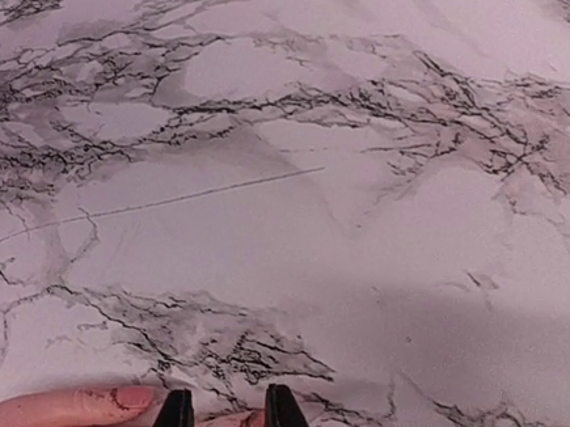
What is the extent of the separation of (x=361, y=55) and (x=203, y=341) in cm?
15.4

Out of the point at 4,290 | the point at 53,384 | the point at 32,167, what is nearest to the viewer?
the point at 53,384

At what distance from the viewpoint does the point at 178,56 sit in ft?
0.779

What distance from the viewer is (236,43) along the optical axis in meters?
0.234

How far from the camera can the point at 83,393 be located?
0.155m

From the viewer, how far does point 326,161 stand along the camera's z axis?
19.7 centimetres

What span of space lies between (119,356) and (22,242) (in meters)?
0.085

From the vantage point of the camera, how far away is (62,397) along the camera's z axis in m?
0.153

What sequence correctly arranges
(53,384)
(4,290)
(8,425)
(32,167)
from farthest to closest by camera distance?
(32,167), (4,290), (53,384), (8,425)

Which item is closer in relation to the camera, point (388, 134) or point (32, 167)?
point (388, 134)

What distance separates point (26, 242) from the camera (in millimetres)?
206

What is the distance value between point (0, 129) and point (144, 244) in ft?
0.469

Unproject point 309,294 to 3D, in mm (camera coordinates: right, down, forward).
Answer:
(10, 31, 176)

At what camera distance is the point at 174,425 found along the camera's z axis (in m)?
0.074

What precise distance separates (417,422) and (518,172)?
110 millimetres

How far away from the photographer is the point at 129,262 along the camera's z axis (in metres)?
0.193

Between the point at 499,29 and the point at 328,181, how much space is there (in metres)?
0.129

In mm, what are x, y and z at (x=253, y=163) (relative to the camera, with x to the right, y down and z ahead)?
(-14, -23, 202)

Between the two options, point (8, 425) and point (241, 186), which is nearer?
point (8, 425)

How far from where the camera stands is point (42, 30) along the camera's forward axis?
276mm

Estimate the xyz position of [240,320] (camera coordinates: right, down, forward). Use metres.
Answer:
(-0.017, 0.042, 0.176)

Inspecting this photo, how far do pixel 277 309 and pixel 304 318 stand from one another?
12mm

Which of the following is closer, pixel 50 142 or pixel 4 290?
pixel 4 290
